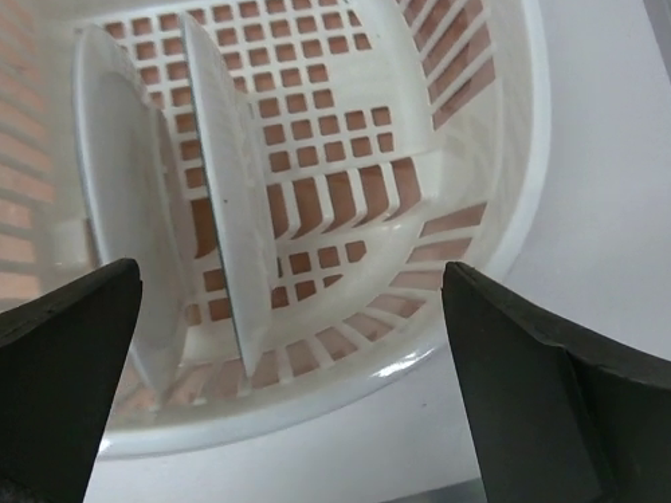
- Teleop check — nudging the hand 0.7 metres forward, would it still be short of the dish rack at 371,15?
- No
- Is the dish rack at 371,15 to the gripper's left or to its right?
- Right
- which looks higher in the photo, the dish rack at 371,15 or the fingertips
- The dish rack at 371,15
